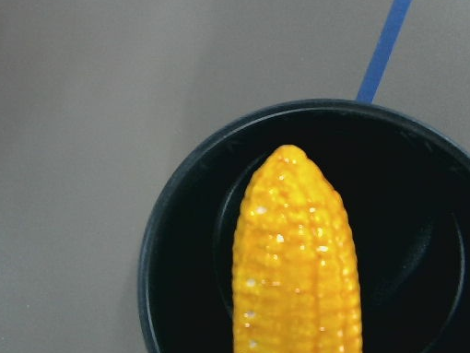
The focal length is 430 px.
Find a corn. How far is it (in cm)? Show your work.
Pixel: (296, 294)
Opposite edges: (233, 252), (354, 250)
Apparent size = sqrt((354 - 233)^2 + (252 - 250)^2) = 121 px
True size: about 5.3 cm
Distance from the camera = focal length * true size / apparent size = 430 * 5.3 / 121 = 18.8 cm
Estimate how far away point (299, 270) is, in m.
0.177
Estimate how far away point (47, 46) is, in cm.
32.0
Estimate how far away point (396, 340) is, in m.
0.252
